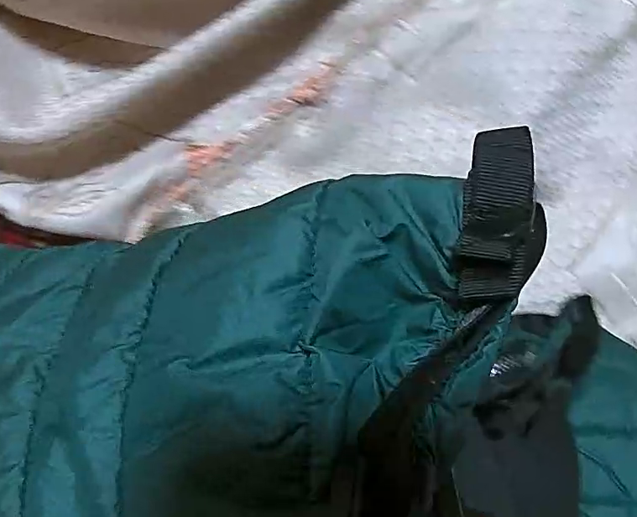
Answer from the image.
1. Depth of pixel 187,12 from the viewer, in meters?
Looks like 0.35 m.
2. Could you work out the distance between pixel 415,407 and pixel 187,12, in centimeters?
I get 35 cm.
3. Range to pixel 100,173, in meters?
Maybe 0.37 m.
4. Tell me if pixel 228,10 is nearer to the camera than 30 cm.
Nope
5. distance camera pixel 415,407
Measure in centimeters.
It's roughly 10 cm from the lens.
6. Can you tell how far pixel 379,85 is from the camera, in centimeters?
I'd say 34 cm.
